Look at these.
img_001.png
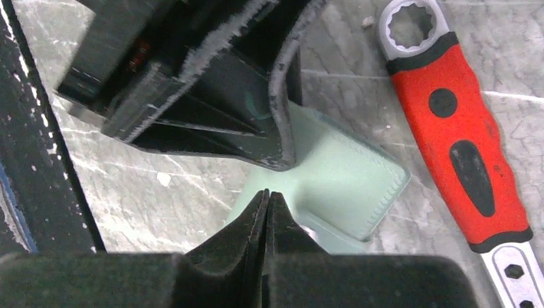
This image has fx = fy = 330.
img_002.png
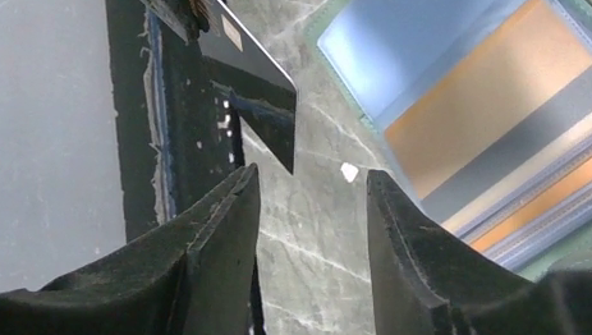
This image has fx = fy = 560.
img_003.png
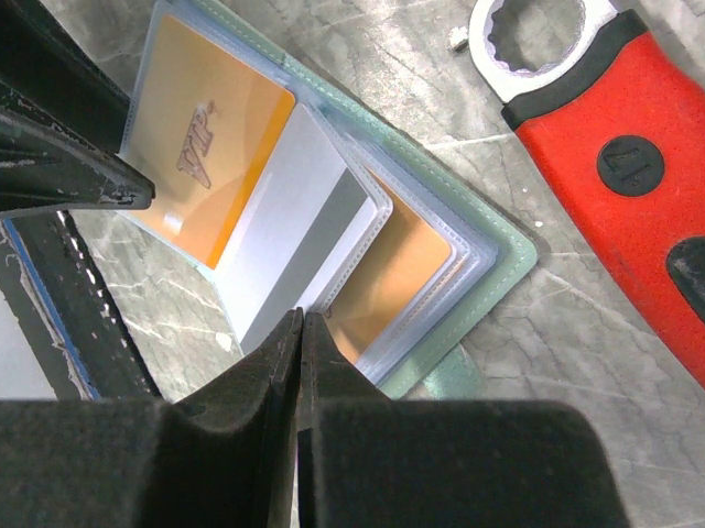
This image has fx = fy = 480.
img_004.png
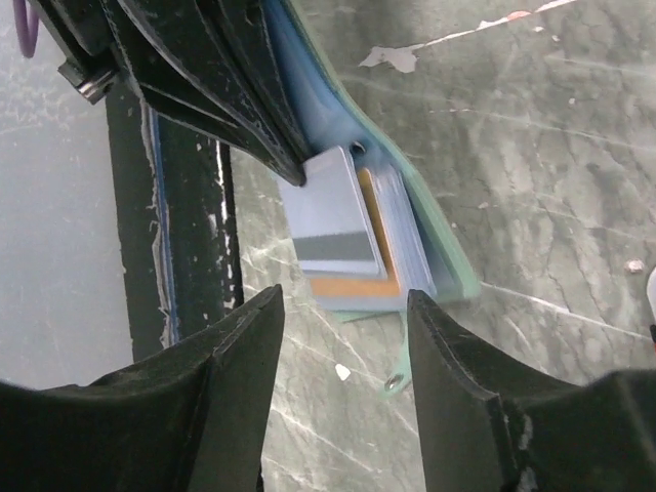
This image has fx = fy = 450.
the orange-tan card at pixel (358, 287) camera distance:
8.1 inches.
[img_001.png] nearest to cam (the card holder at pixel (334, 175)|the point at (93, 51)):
The point at (93, 51).
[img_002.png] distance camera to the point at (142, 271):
3.3 inches.
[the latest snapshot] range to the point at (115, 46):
6.7 inches.
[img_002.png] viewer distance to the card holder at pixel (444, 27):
8.7 inches.
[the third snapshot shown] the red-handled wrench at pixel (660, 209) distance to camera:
4.3 inches.
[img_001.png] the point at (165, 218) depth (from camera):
9.3 inches.
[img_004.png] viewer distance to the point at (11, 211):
18.4 inches.
